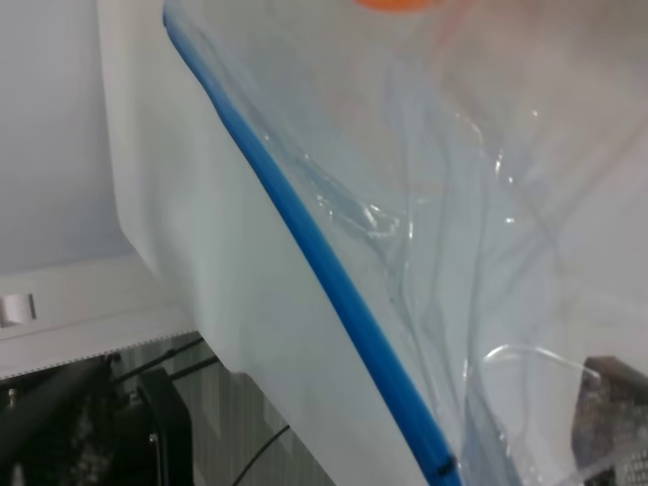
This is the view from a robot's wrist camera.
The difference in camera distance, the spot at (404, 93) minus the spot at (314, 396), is -140mm.
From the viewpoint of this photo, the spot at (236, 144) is 482mm away.
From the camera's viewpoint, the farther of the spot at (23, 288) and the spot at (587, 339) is the spot at (23, 288).
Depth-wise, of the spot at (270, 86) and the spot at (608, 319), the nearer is the spot at (608, 319).
